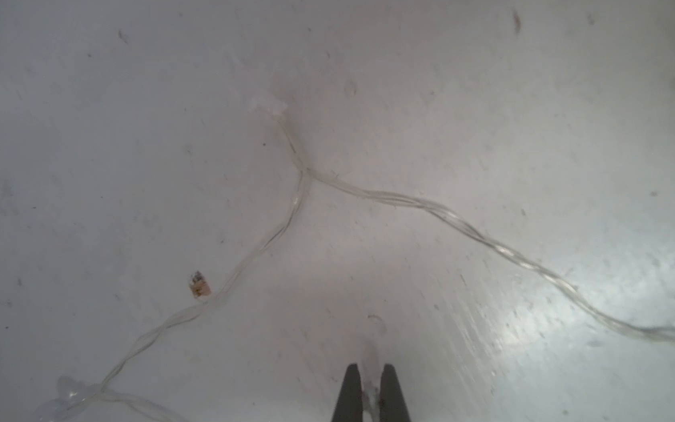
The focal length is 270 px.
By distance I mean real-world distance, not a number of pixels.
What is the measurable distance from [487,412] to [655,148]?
91 millimetres

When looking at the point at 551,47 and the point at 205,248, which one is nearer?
the point at 551,47

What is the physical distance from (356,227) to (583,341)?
0.260ft

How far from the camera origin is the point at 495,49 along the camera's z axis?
7.9cm

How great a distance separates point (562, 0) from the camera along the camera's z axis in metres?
0.073

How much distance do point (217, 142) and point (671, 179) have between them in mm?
147

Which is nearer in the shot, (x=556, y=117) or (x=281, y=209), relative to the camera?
(x=556, y=117)

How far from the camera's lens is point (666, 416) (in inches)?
2.85

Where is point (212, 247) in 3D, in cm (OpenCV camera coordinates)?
(-5.0, 1.4, 11.3)

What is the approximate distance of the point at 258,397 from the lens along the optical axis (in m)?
0.112

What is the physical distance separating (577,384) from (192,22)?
18.0cm

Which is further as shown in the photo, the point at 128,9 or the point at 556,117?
the point at 128,9

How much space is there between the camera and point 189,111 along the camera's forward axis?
0.112 m

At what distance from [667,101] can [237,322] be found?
6.12 inches

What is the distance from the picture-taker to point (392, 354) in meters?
0.093

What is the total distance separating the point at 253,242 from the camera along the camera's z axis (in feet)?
0.353

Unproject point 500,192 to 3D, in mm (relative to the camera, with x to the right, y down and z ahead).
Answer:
(51, -5, 81)

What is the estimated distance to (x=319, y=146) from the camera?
9.8 cm

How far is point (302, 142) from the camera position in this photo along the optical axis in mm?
99

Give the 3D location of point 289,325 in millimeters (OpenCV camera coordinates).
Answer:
(-18, 42, 105)
